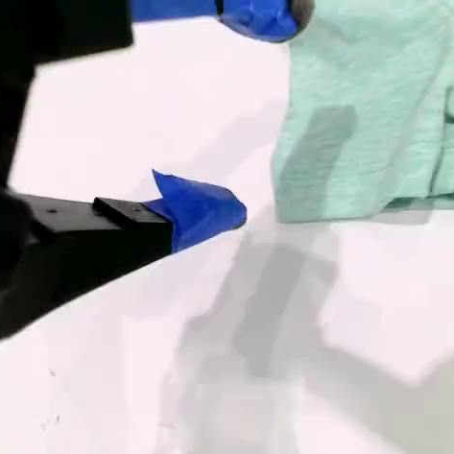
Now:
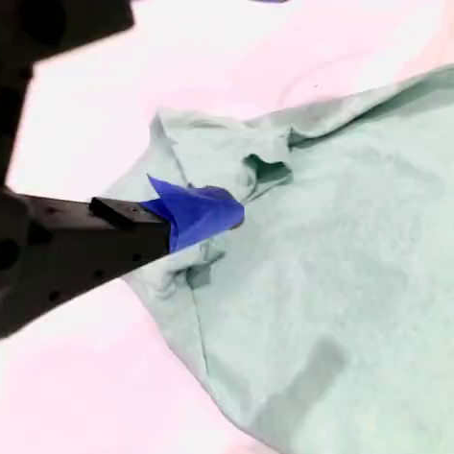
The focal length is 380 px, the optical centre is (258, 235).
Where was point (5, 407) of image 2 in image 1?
[134, 393]
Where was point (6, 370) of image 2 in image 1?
[118, 336]
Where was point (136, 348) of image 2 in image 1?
[377, 325]
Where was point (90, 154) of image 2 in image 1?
out of view
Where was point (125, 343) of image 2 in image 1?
[343, 311]
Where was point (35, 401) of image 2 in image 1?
[182, 394]
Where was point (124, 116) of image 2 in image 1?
out of view
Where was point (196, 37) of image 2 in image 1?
out of view
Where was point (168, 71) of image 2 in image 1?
out of view
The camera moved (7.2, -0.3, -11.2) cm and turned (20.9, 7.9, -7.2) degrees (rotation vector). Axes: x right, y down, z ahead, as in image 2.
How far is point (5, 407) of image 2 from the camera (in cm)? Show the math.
In image 1: (134, 393)
Lens distortion: small
With the camera's turn undone = (134, 393) rotated by (-20.9, -7.9, 7.2) degrees = (-9, 587)
Shift in y = 587 - 407 = 180 px
Pixels from centre = 587 - 235 = 352 px
Depth = (focal length * move down - pixels from centre * move ahead) / shift = (380 * (-0.3) - 352 * (-11.2)) / 180 = (-114 - (-3942.4)) / 180 = 3828.4 / 180 = 21.3 cm
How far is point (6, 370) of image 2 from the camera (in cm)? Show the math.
In image 1: (118, 336)
Lens distortion: small
With the camera's turn undone = (118, 336) rotated by (-20.9, -7.9, 7.2) degrees = (-5, 495)
Shift in y = 495 - 370 = 125 px
Pixels from centre = 495 - 235 = 260 px
Depth = (focal length * move down - pixels from centre * move ahead) / shift = (380 * (-0.3) - 260 * (-11.2)) / 125 = (-114 - (-2912)) / 125 = 2798 / 125 = 22.4 cm
